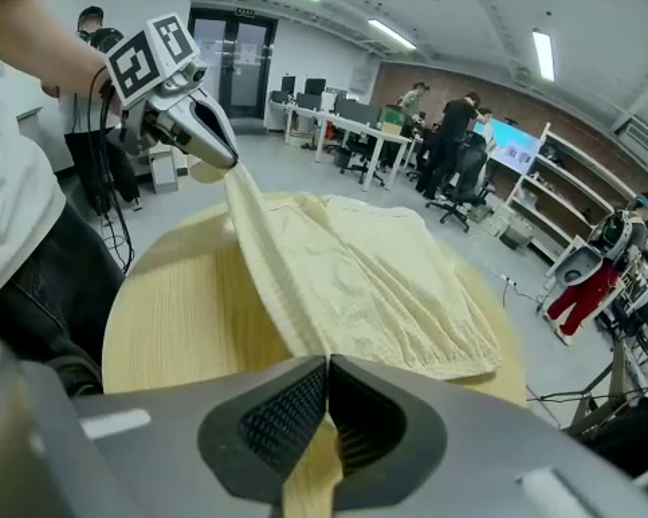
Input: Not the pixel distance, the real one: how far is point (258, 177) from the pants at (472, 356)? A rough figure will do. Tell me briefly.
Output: A string stretched from point (258, 177) to the pants at (472, 356) would measure 2.7 m.
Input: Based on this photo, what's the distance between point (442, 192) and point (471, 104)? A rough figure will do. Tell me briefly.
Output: The vector from point (442, 192) to point (471, 104) has a length of 1.5 m.
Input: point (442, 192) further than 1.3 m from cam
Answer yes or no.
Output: yes
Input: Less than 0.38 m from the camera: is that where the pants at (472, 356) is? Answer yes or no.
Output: yes
